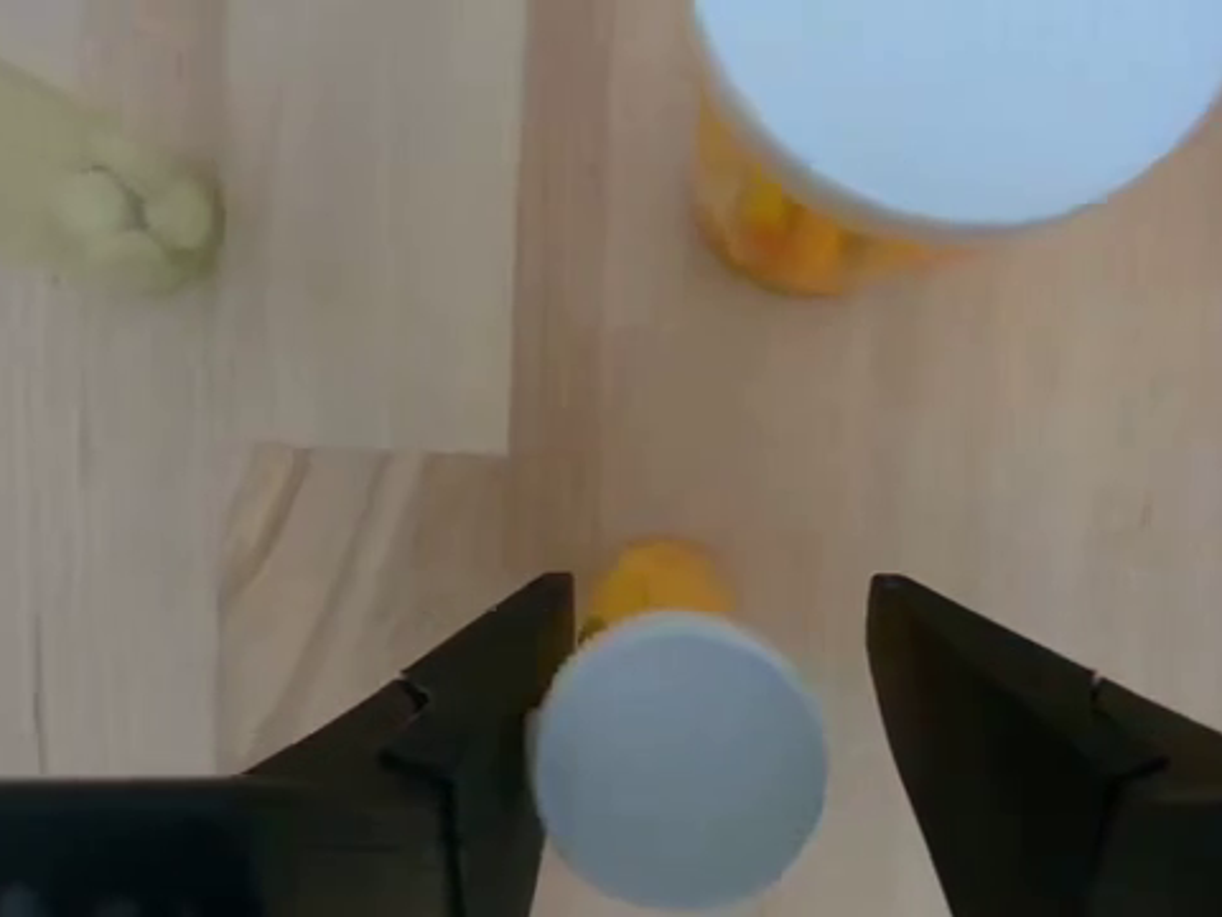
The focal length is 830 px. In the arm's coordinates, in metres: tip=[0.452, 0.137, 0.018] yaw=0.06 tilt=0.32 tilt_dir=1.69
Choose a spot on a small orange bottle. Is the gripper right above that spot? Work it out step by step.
Small orange bottle: pixel (678, 760)
Spot straight below the gripper: (738, 604)
Gap right in the image ≈ -0.007 m
Gap up in the image ≈ -0.007 m
Image right, in the arm's axes = (cos(yaw), sin(yaw)) = (cos(0.06), sin(0.06)) = (0.998, 0.060)
Image up, in the arm's axes = (-sin(yaw), cos(yaw)) = (-0.060, 0.998)
Move = gap right · image right + gap up · image up = -0.007 · (0.998, 0.060) + (-0.007) · (-0.060, 0.998) = (-0.007, -0.007) m
Goal = tip + move = (0.452, 0.137) + (-0.007, -0.007) = (0.445, 0.130) m
Length of the move = √((-0.007)² + (-0.007)²) = 0.010 m
Lined up (within 0.02 m)? 0.010 < 0.02, so yes
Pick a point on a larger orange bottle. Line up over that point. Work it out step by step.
Larger orange bottle: pixel (963, 103)
Spot straight below the gripper: (738, 604)
Gap right in the image ≈ 0.014 m
Gap up in the image ≈ 0.048 m
Image right, in the arm's axes = (cos(yaw), sin(yaw)) = (cos(0.06), sin(0.06)) = (0.998, 0.060)
Image up, in the arm's axes = (-sin(yaw), cos(yaw)) = (-0.060, 0.998)
Move = gap right · image right + gap up · image up = 0.014 · (0.998, 0.060) + 0.048 · (-0.060, 0.998) = (0.011, 0.049) m
Goal = tip + move = (0.452, 0.137) + (0.011, 0.049) = (0.463, 0.186) m
Length of the move = √(0.011² + 0.049²) = 0.050 m
Lined up to begin with (within 0.02 m)? 0.050 ≥ 0.02, so no
